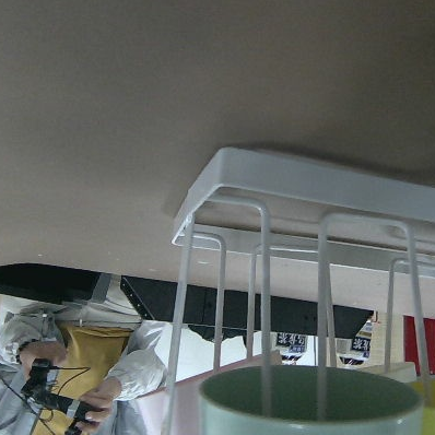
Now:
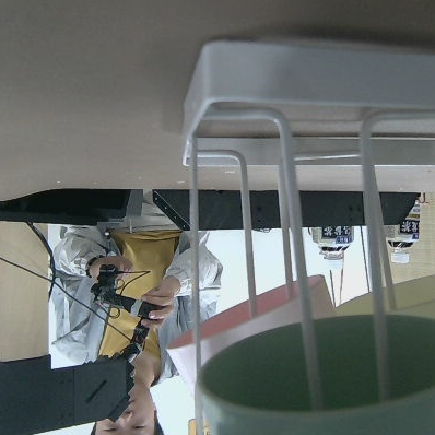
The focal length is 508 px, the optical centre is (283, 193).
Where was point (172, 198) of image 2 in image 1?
[138, 286]
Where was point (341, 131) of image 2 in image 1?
[305, 231]
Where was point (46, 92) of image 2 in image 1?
[88, 167]
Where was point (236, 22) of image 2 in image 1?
[246, 136]
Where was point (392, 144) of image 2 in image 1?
[346, 248]
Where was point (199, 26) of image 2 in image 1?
[220, 136]
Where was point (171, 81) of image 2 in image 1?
[186, 171]
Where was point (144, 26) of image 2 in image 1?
[184, 131]
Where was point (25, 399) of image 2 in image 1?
out of view
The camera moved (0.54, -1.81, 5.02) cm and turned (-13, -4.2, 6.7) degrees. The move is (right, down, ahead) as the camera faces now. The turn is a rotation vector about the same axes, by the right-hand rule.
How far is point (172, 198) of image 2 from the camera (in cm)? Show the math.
Match in image 1: (138, 286)
Lens distortion: small
Corrected for the turn = (138, 286) rotated by (13, 4.2, -6.7) degrees = (185, 183)
Shift in y = 183 − 198 = -15 px
Pixels from centre = 183 − 193 = -10 px
Depth = (focal length × move down − pixels from centre × move ahead) ÷ shift = (508 × (-1.81) − (-10) × 5.02) ÷ (-15) = (-919.48 − (-50.2)) ÷ (-15) = -869.28 ÷ (-15) = 58.0 cm
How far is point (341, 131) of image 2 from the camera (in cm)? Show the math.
Match in image 1: (305, 231)
Lens distortion: small
Corrected for the turn = (305, 231) rotated by (13, 4.2, -6.7) degrees = (340, 110)
Shift in y = 110 − 131 = -21 px
Pixels from centre = 110 − 193 = -83 px
Depth = (focal length × move down − pixels from centre × move ahead) ÷ shift = (508 × (-1.81) − (-83) × 5.02) ÷ (-21) = (-919.48 − (-416.66)) ÷ (-21) = -502.82 ÷ (-21) = 23.9 cm
